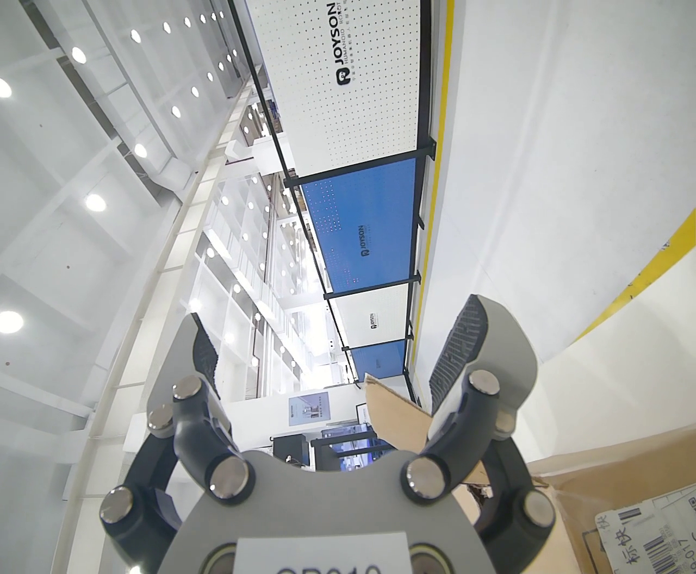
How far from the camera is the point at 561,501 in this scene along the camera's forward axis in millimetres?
128

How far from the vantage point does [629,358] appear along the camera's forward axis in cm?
21.9

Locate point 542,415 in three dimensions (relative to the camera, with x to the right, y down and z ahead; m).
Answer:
(0.305, 0.190, 0.387)

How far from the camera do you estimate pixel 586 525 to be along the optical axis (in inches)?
4.72

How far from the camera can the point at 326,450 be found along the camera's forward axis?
88.6cm

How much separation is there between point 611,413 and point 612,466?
0.176 m

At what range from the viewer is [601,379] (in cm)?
25.9

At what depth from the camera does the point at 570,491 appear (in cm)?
12.9

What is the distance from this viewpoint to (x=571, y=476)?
0.133m

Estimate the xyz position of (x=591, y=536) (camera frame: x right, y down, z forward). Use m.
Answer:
(0.126, 0.123, 0.117)

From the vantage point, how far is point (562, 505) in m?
0.127
